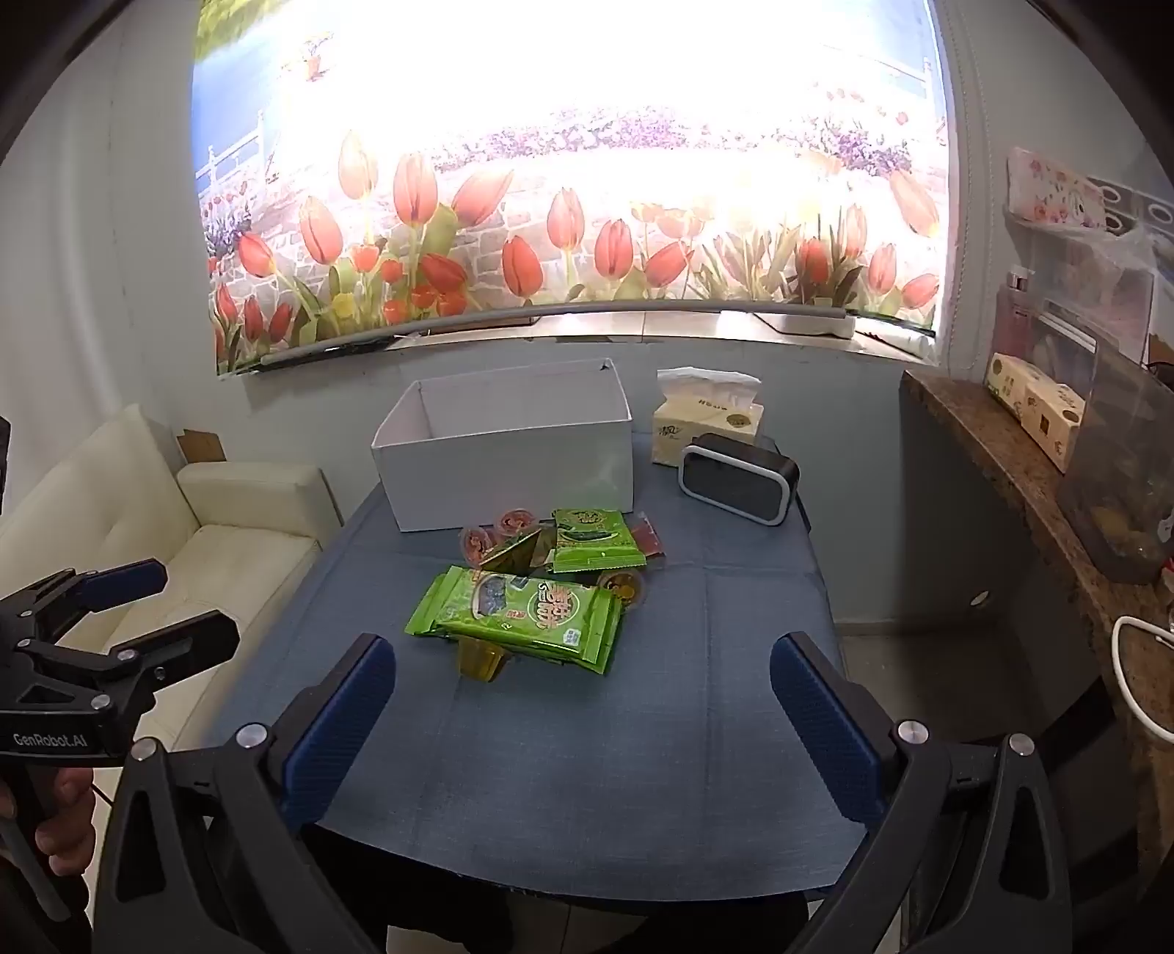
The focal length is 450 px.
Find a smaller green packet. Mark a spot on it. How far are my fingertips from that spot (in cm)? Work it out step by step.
Where the fingertips would meet: at (582, 631), depth ≈ 12.9 cm
Smaller green packet: at (593, 538), depth ≈ 42.0 cm
Ahead = object depth - fingertip depth = 42.0 - 12.9 = 29.1 cm
Right of the fingertips ≈ 1.2 cm
Down from the fingertips ≈ -0.7 cm
Straight-line distance = √(ahead² + right² + down²) = √(29.1² + 1.2² + (-0.7)²) = 29.1 cm
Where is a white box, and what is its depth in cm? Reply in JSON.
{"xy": [467, 448], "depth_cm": 46.3}
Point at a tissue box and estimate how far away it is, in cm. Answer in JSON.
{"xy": [679, 422], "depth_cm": 55.2}
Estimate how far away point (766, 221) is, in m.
0.55
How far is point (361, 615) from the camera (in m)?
0.42
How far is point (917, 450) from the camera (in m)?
0.68
